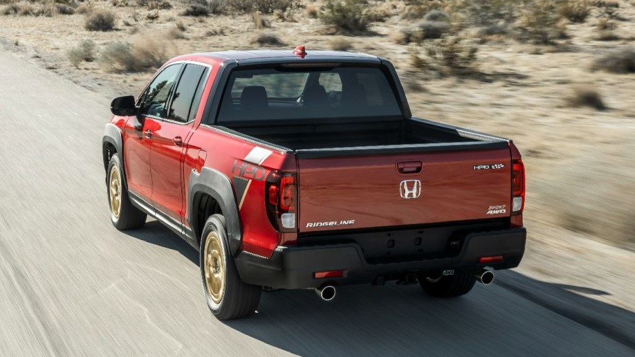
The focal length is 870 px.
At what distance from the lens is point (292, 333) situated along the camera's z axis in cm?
550

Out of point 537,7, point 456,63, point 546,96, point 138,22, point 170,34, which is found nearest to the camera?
point 546,96

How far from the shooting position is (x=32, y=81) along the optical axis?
22.6 m

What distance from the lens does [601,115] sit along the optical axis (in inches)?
612

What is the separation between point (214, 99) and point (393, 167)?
176 centimetres

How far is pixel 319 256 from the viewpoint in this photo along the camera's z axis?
16.4 feet

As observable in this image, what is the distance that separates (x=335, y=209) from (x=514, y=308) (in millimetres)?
1788

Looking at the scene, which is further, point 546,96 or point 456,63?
point 456,63

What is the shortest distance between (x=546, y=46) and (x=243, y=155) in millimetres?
22332

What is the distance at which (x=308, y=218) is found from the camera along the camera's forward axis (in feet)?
16.3

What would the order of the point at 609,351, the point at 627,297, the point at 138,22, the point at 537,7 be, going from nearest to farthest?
the point at 609,351, the point at 627,297, the point at 537,7, the point at 138,22

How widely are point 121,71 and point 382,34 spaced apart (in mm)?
12119

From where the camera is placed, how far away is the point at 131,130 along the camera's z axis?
25.0ft

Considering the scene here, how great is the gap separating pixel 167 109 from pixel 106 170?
190cm

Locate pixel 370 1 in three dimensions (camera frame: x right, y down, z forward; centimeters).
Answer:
(336, -1121, 5506)

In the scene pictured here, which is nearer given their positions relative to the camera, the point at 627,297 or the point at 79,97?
the point at 627,297

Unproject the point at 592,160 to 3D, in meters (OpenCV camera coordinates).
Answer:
(2.94, -0.19, 9.28)

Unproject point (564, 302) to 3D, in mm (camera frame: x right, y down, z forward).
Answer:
(1750, 881, 6159)

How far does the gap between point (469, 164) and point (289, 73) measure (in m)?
1.98

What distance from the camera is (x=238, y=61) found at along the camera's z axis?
6360 millimetres

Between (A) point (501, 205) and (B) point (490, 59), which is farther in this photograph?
(B) point (490, 59)

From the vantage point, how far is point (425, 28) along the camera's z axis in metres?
29.1

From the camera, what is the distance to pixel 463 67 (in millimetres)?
21795
